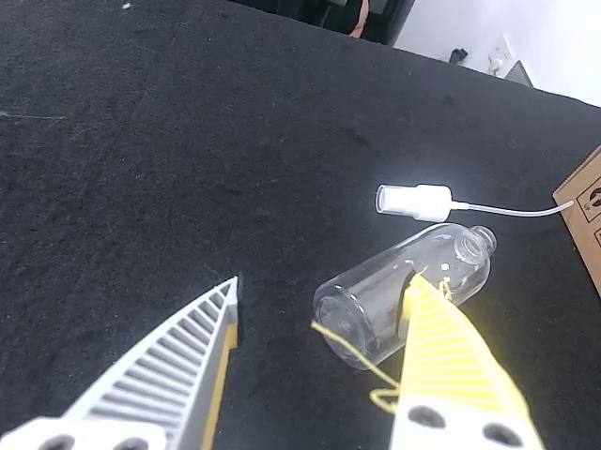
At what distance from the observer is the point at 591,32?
1.070m

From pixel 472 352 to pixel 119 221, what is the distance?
17.8 centimetres

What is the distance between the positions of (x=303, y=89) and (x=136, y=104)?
0.122 meters

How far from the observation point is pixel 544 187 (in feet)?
1.054

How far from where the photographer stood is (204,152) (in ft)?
0.855

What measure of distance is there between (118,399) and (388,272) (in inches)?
5.30

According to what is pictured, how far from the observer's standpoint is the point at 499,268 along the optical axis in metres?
0.261

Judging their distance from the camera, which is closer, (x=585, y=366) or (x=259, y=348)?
(x=259, y=348)

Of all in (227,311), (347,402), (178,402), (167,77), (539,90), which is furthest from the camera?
(539,90)

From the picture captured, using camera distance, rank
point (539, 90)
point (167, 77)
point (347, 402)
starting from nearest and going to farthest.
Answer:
point (347, 402) < point (167, 77) < point (539, 90)

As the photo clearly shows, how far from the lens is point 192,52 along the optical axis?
320 millimetres

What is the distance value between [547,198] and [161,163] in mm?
273

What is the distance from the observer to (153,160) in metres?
0.247

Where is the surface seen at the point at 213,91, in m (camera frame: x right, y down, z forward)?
(-0.052, -0.090, 0.298)

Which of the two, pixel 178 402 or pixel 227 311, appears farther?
pixel 227 311

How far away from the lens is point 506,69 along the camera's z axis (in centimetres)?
139.3

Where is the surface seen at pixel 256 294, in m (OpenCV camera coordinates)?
(-0.016, 0.037, 0.211)

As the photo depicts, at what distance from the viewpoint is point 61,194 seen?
0.220 meters

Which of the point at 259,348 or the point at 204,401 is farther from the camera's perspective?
the point at 259,348

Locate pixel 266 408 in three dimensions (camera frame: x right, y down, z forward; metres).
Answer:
(-0.010, 0.080, 0.181)

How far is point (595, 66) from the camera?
1.031 metres

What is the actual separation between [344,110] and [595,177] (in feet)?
0.578

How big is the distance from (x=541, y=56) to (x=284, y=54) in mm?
1217
